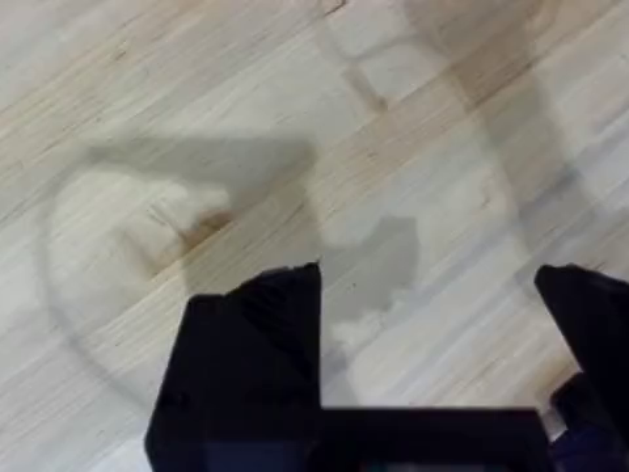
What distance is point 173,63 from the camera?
366mm

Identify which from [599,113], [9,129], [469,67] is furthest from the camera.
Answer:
[599,113]

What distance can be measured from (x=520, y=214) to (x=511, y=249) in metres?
0.034

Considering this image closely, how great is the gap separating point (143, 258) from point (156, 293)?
0.028 meters

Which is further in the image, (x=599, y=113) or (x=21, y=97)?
(x=599, y=113)

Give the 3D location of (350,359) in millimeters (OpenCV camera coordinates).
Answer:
(31, 107, 411)

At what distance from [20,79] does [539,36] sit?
1.410 feet

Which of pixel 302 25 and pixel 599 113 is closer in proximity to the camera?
pixel 302 25

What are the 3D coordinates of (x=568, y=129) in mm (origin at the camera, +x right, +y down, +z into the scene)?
(239, -100, 447)

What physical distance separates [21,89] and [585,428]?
0.558 metres

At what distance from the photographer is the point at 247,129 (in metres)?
0.380

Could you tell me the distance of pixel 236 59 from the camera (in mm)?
376

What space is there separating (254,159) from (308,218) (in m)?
0.065

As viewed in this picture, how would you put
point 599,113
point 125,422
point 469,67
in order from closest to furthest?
1. point 125,422
2. point 469,67
3. point 599,113

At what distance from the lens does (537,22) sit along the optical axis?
0.433 meters

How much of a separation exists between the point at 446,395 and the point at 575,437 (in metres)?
0.145

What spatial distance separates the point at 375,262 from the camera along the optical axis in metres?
0.411

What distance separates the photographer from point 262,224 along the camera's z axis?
1.272 feet

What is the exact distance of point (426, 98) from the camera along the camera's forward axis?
1.356 ft

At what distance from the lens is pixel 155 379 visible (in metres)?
0.375

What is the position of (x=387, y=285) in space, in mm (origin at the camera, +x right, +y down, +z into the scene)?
(64, 43, 415)

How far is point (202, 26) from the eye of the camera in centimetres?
36.9

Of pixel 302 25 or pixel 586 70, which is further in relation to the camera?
pixel 586 70
